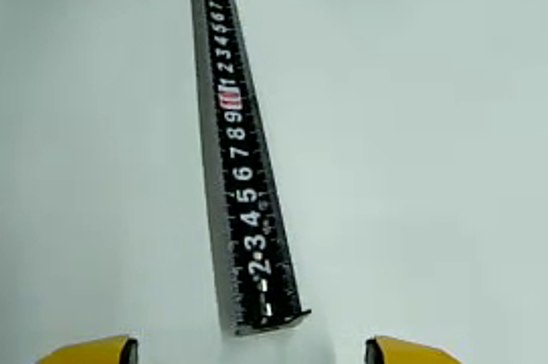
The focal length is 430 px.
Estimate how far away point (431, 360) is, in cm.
8.6
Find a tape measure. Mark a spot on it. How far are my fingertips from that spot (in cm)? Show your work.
Where the fingertips would meet: pixel (265, 327), depth ≈ 12.5 cm
Tape measure: pixel (249, 233), depth ≈ 15.5 cm
Forward = object depth - fingertip depth = 15.5 - 12.5 = 3.0 cm
Right of the fingertips ≈ -0.5 cm
Down from the fingertips ≈ -2.4 cm
Distance = √(forward² + right² + down²) = √(3.0² + (-0.5)² + (-2.4)²) = 3.9 cm
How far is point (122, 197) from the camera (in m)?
0.17
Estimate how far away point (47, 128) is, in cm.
18.9
